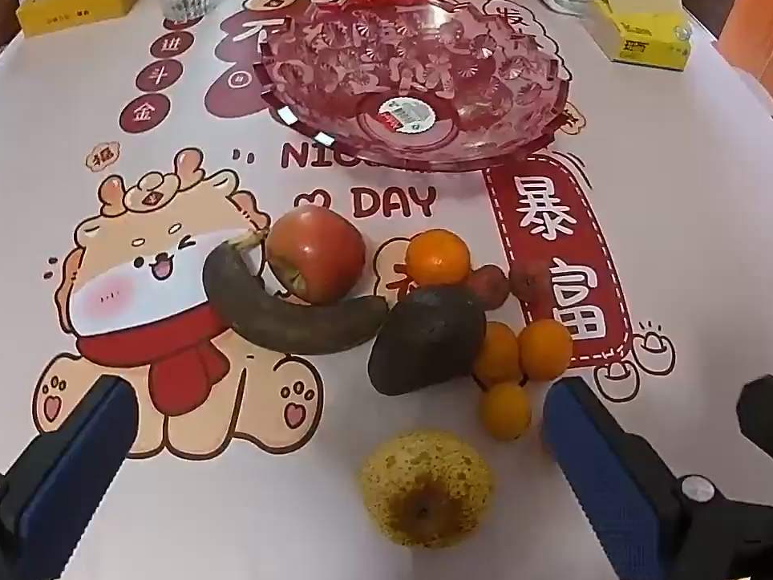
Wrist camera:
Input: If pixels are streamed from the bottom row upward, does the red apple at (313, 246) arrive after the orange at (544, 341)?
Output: yes
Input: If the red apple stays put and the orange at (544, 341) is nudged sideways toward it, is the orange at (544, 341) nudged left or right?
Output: left
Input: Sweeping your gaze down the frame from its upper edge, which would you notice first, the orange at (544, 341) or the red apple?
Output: the red apple
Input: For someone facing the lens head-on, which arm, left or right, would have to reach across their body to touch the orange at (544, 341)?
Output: right
